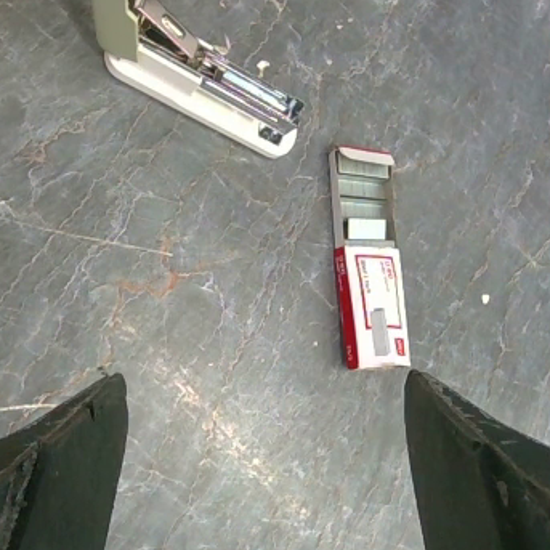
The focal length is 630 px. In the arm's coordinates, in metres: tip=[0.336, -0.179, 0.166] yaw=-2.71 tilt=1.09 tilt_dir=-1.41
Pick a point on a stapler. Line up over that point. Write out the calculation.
Stapler: pixel (154, 52)
Where the gripper would land: (111, 401)
Error right in the picture ≈ 0.006 m
Error up in the picture ≈ 0.157 m
Picture right, in the arm's axes = (cos(yaw), sin(yaw)) = (cos(-2.71), sin(-2.71)) = (-0.908, -0.418)
Picture up, in the arm's axes = (-sin(yaw), cos(yaw)) = (0.418, -0.908)
Move = error right × picture right + error up × picture up = 0.006 × (-0.908, -0.418) + 0.157 × (0.418, -0.908) = (0.060, -0.145) m
New position = tip + move = (0.336, -0.179) + (0.060, -0.145) = (0.396, -0.324) m
Length of the move = √(0.060² + (-0.145)²) = 0.157 m
Lined up already (within 0.02 m)? 0.157 ≥ 0.02, so no
